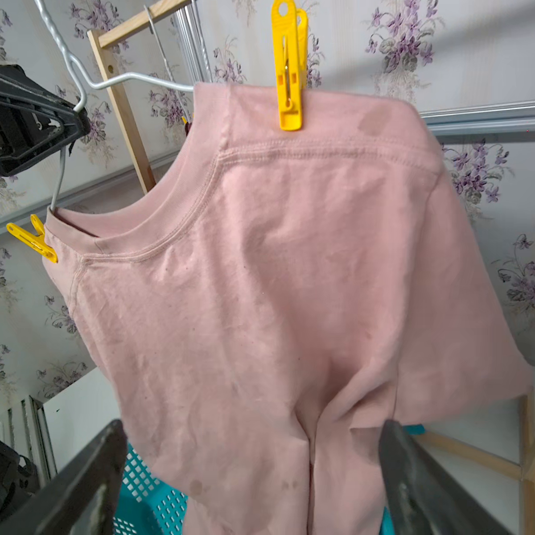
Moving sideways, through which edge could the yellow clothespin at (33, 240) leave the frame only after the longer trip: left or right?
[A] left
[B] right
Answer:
[B]
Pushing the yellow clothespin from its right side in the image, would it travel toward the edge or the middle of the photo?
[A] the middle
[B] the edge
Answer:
[B]
